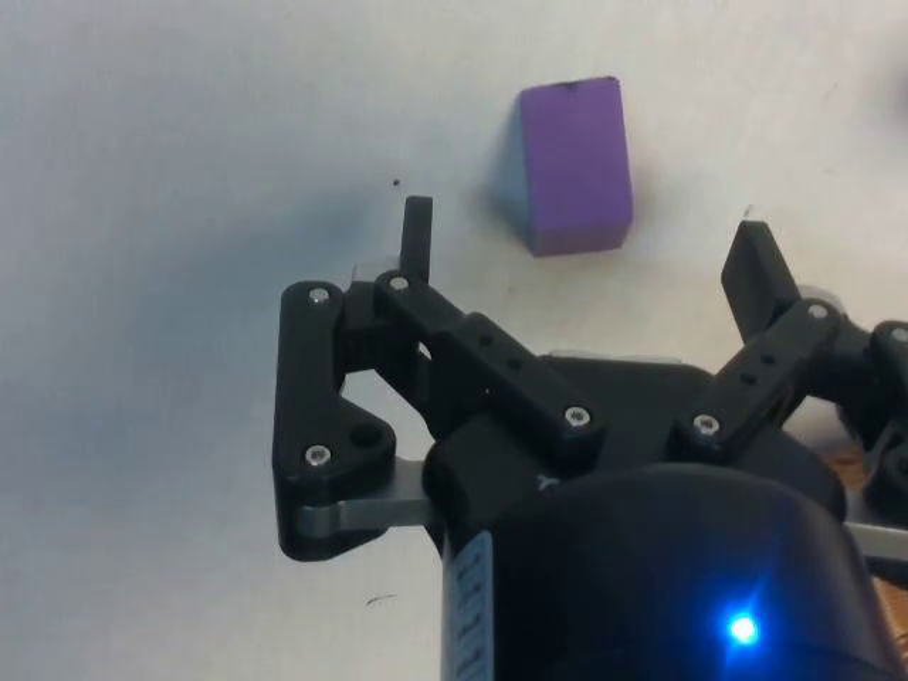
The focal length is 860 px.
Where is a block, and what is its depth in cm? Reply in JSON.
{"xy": [575, 166], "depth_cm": 24.9}
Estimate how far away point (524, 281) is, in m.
0.300
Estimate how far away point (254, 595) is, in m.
0.413
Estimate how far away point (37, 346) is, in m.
0.317
